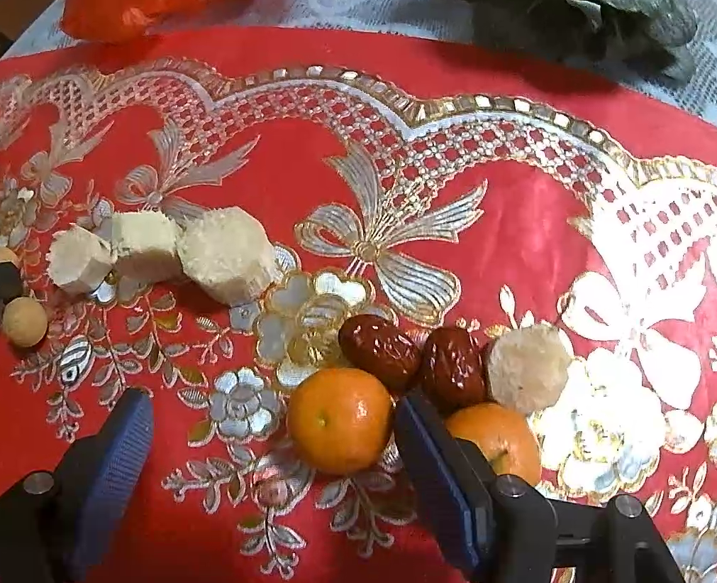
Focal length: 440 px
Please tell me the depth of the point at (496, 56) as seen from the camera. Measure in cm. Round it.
~20 centimeters
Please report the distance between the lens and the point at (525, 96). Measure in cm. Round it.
~19 centimeters
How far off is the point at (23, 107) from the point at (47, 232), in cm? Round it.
~17 centimeters
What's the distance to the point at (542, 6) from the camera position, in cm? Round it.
~19 centimeters
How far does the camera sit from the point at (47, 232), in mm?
~193 millimeters
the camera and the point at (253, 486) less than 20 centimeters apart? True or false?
true
